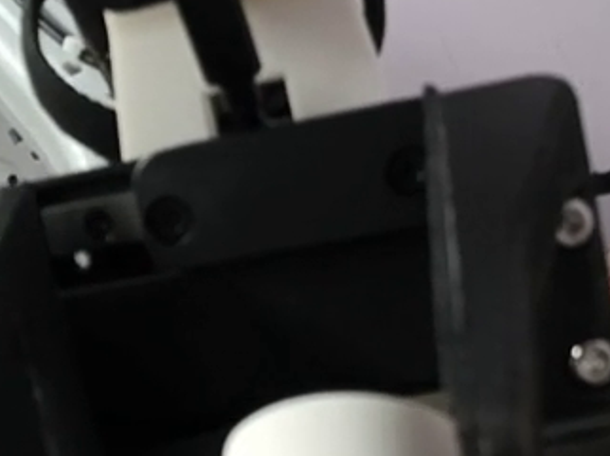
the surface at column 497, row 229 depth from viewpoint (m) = 0.106
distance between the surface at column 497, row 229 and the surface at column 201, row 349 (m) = 0.071
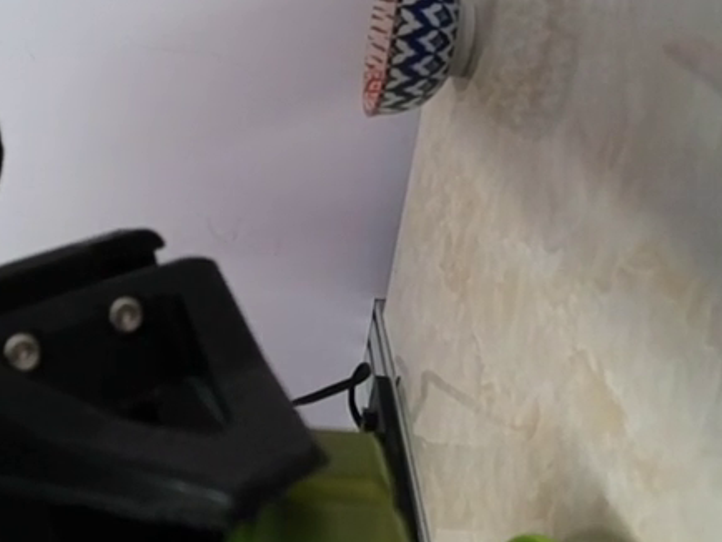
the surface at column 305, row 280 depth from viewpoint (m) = 0.776
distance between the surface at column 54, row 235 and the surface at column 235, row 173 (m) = 0.177
